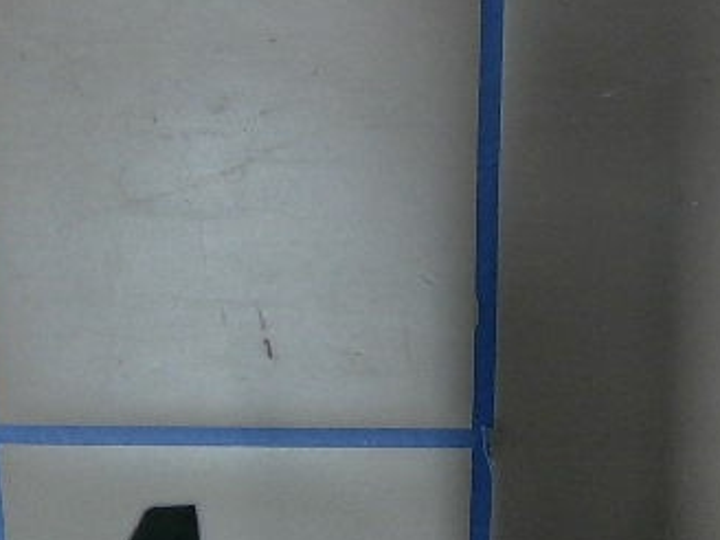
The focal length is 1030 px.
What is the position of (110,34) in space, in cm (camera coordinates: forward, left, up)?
(45.4, 11.0, 10.4)

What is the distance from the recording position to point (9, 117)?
18.44 inches

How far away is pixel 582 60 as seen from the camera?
44.2cm

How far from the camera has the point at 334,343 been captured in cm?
48.7

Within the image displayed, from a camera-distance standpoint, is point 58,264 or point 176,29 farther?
point 58,264

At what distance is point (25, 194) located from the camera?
47.8cm

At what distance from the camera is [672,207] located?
0.46 metres

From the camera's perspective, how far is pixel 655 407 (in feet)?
1.59

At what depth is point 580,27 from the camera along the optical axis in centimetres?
43.9

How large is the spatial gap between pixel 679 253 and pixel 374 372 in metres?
0.15

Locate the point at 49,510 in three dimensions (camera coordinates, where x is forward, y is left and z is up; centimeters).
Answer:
(52.2, 15.2, -11.8)

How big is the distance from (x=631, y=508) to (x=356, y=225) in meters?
0.19

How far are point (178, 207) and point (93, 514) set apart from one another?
0.535 feet

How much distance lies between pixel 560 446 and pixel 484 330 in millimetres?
70

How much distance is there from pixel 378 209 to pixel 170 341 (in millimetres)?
118

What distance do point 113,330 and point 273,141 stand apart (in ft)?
0.39

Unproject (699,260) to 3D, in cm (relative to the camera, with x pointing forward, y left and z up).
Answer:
(46.3, -15.5, 0.4)

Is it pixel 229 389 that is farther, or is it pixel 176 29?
pixel 229 389

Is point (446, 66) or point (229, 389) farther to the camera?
point (229, 389)

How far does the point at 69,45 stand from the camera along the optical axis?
457mm

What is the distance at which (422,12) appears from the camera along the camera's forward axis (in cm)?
44.2
